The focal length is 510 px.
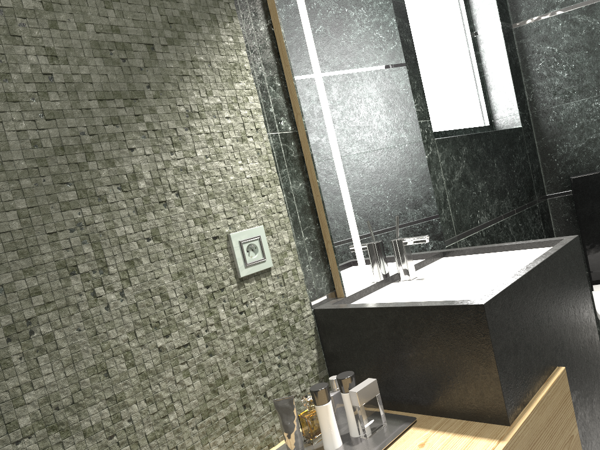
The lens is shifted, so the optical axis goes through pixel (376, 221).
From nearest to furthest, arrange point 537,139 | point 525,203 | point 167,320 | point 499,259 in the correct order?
point 167,320, point 499,259, point 525,203, point 537,139

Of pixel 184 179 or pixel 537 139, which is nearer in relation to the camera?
pixel 184 179

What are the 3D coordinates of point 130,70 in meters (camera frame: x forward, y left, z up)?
(1.29, 0.62, 0.38)

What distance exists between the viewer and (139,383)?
1209 millimetres

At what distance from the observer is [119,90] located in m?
1.26

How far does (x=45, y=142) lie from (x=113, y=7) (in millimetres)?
401

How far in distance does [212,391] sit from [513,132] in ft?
7.75

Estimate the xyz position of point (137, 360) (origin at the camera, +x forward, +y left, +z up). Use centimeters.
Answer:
(121, 57, -33)

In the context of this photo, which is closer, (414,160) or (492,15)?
(414,160)

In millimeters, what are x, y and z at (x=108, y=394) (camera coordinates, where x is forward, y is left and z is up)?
(1155, 605, -390)

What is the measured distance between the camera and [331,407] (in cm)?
138

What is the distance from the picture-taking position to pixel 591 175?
3041mm

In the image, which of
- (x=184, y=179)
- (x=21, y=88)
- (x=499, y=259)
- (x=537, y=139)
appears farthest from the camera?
(x=537, y=139)

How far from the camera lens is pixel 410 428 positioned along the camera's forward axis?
1.40 meters

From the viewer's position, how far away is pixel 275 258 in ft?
5.15

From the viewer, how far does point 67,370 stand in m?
1.10

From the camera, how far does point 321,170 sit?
1.71m

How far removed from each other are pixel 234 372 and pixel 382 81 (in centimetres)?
124

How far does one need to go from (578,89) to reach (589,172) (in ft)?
1.80

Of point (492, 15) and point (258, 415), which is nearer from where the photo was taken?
point (258, 415)

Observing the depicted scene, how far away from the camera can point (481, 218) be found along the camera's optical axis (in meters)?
2.63

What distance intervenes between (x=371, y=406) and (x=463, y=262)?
10.9 meters

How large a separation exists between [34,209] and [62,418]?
0.45m
